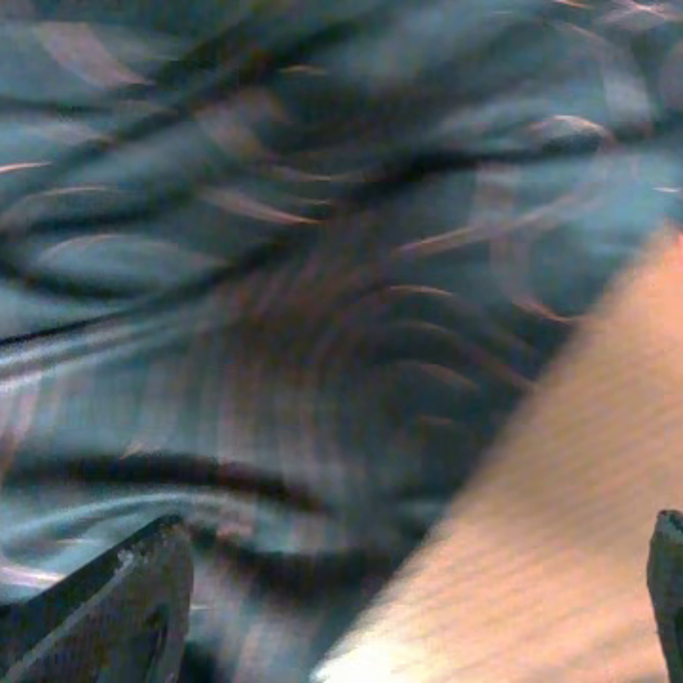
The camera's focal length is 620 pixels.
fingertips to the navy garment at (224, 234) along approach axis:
13.1 cm.
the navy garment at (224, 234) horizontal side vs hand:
Left.
